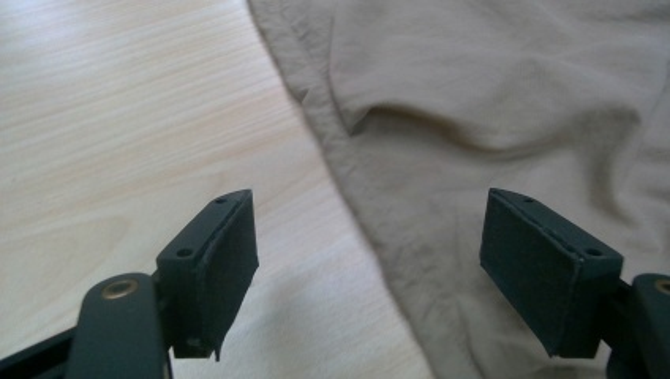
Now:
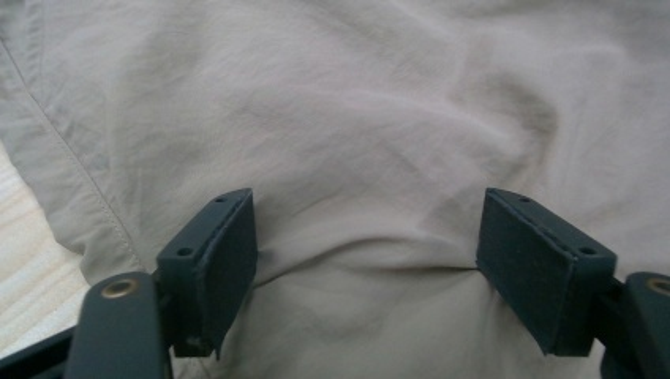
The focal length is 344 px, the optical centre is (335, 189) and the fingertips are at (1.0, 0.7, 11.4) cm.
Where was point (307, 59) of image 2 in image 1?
[560, 30]
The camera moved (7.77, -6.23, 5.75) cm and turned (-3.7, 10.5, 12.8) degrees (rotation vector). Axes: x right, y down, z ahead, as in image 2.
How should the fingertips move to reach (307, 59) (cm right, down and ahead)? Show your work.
Match in image 1: (560, 30)
Lens distortion: small
Corrected for the turn = (560, 30) rotated by (3.7, -10.5, -12.8) degrees = (446, -20)
Shift in x = 446 - 307 = 139 px
Pixels from centre = 446 - 335 = 111 px
Depth = (focal length * move right - pixels from centre * move ahead) / shift = (344 * 7.77 - 111 * 5.75) / 139 = (2672.88 - 638.25) / 139 = 2034.63 / 139 = 14.6 cm
Right of the camera = (x - centre x) * depth / focal length = (307 - 335) * 14.6 / 344 = -1.2 cm
Down from the camera = (y - centre y) * depth / focal length = (59 - 189) * 14.6 / 344 = -5.5 cm
From the fingertips = (right, down, depth) - fingertips = (-1.2, -5.5, 14.6) - (1.0, 0.7, 11.4) = (-2.2, -6.2, 3.2) cm
Between the fingers? no
